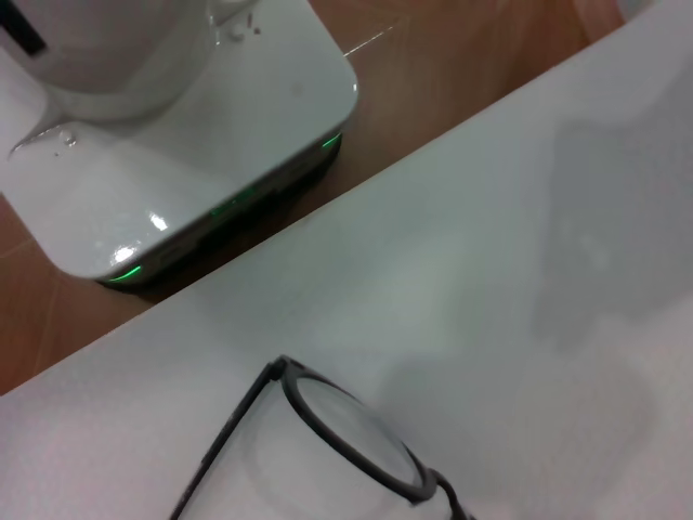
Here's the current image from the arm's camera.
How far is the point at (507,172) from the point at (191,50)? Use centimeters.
approx 43.6 cm
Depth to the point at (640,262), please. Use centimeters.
Depth: 26.1 cm.
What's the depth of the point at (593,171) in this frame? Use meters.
That's 0.257 m.
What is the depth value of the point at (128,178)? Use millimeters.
I'd say 622 mm.
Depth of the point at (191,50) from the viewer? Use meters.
About 0.601 m from the camera.
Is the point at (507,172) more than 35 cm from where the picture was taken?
no
